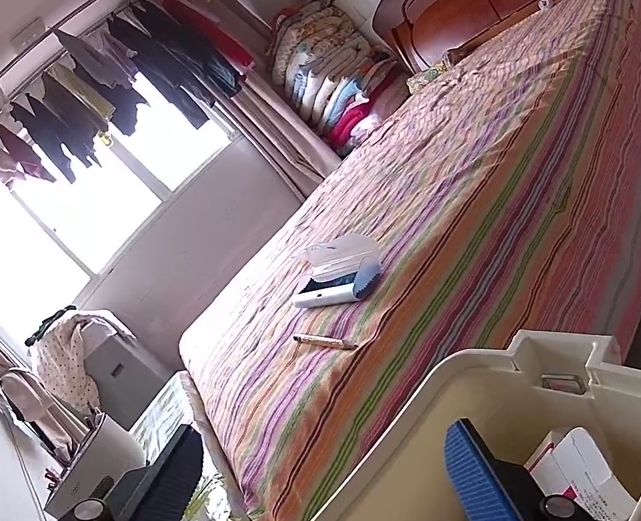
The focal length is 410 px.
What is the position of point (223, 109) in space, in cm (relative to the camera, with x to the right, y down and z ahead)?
(-69.1, -110.2, 277.3)

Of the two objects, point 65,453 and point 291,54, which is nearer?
point 65,453

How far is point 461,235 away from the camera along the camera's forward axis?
42.4 cm

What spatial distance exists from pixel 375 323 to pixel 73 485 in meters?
0.53

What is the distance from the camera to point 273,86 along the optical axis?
2932mm

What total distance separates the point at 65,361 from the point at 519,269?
2.20 metres

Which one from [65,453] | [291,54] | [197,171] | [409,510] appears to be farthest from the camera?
[197,171]

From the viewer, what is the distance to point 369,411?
341mm

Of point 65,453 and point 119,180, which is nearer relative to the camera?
point 65,453

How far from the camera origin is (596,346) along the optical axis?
0.17m

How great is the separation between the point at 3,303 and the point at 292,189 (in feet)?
7.48

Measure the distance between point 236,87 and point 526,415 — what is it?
111.13 inches

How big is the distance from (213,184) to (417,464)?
289.2 cm

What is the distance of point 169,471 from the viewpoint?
0.08m

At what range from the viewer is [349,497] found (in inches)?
8.63

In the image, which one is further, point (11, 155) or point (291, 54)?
point (291, 54)

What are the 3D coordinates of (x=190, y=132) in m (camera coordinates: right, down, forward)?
(-0.980, -1.000, 2.932)

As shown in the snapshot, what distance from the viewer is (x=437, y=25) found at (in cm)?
195.4

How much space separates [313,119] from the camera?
2.87 m

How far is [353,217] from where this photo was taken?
809 mm

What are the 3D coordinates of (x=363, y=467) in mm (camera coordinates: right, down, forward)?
(26, 126, 227)

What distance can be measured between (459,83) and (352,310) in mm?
1210

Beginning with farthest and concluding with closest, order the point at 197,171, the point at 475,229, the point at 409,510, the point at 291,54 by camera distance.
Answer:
the point at 197,171
the point at 291,54
the point at 475,229
the point at 409,510
